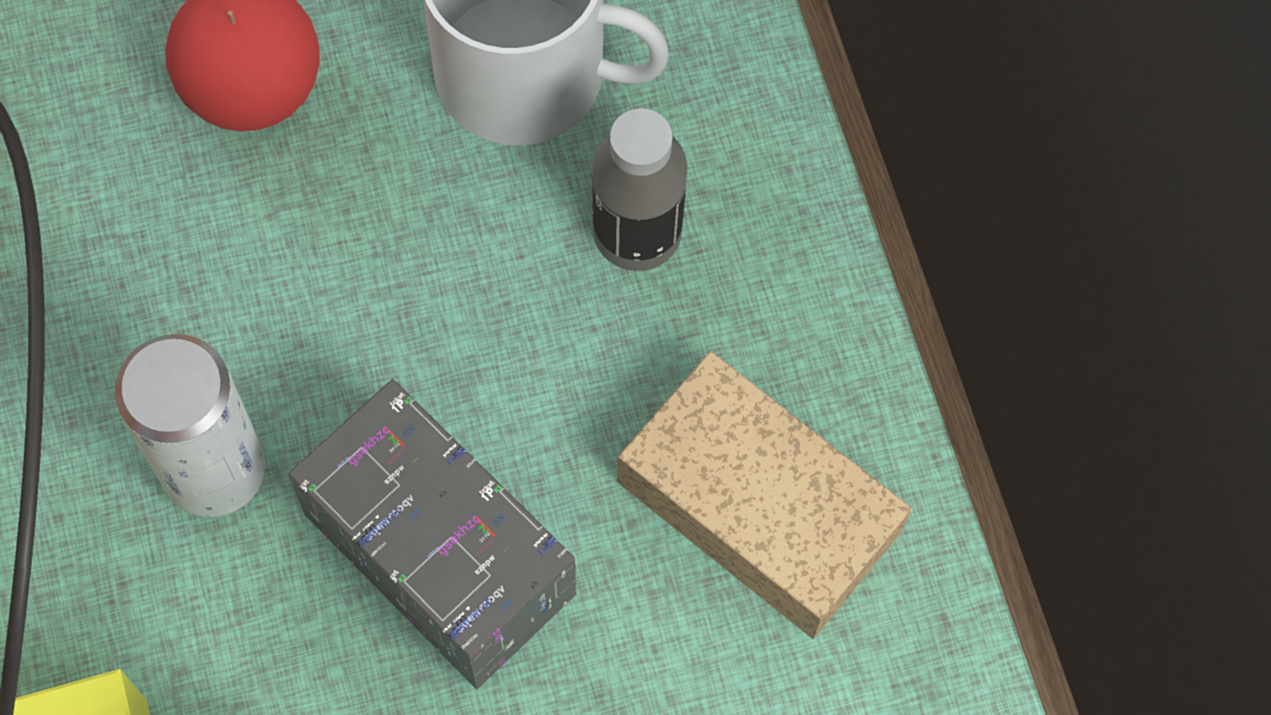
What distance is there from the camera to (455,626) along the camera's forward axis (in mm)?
1145

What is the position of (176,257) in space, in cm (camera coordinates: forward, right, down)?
(128.5, -24.2, -5.3)

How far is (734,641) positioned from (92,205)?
1.348 ft

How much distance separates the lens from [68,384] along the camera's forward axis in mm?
1260

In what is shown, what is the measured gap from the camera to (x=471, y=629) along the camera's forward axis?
1145 mm

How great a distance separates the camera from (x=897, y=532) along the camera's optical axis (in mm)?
1217

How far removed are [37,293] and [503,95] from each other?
28.9 cm

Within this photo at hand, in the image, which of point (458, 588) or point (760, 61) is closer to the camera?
point (458, 588)

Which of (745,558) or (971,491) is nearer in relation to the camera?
(745,558)

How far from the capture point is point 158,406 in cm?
111.6

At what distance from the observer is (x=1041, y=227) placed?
1.697 m

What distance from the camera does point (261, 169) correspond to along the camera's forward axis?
1.302 meters

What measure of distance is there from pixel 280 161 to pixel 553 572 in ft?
0.972

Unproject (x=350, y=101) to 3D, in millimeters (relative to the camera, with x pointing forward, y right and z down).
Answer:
(1316, -154, -138)

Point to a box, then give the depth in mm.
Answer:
(762, 494), 1198 mm

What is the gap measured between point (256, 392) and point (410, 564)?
6.30 inches

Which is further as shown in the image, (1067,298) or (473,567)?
(1067,298)

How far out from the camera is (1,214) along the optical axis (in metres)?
1.291
